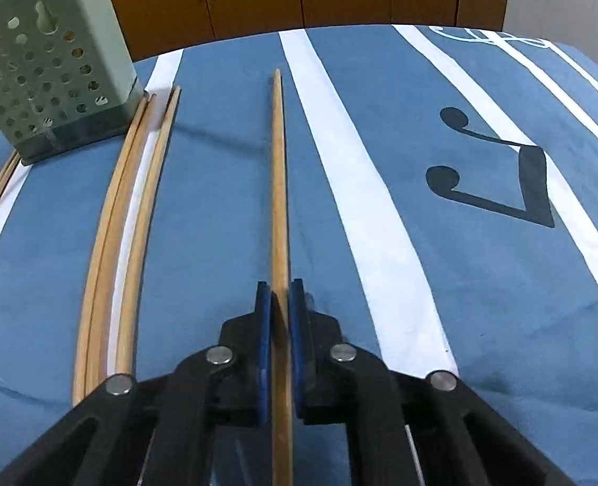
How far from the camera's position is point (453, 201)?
0.156 m

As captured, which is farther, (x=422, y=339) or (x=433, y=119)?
(x=433, y=119)

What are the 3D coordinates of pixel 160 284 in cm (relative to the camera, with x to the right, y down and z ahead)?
(-6.4, 2.0, 13.9)

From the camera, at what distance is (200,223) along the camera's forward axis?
0.158 metres

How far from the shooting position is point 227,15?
3.373 feet

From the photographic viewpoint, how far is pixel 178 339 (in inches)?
4.92

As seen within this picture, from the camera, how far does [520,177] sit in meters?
0.162

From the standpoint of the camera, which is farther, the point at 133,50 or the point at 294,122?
the point at 133,50

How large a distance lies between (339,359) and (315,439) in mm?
51

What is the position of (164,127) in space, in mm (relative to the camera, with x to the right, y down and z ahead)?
(-92, -78, 199)

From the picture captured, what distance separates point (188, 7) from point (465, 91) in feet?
3.980

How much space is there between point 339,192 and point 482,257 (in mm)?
79

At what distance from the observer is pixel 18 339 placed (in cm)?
12.1

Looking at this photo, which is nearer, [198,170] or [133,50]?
[198,170]

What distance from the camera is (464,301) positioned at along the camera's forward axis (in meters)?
0.126

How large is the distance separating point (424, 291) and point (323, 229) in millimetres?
55

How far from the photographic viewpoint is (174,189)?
0.172 metres

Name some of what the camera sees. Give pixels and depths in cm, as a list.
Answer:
- single chopstick [278,185]: 16.5 cm
- green perforated utensil holder [49,80]: 15.3 cm
